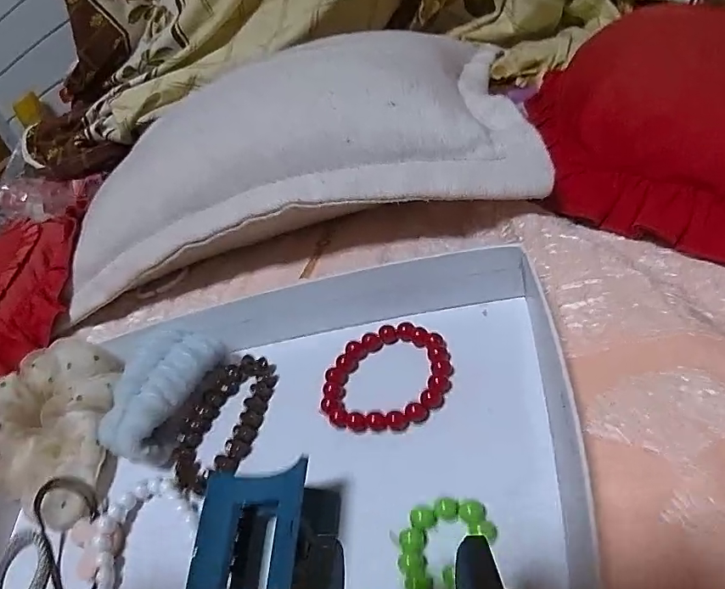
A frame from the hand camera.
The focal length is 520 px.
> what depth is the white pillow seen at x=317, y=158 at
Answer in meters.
0.322
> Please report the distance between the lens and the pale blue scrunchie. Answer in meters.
0.252
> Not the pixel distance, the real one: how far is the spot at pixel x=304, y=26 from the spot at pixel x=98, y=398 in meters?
0.587
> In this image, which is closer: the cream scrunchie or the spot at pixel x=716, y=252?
spot at pixel x=716, y=252
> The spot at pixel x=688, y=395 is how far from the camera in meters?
0.181
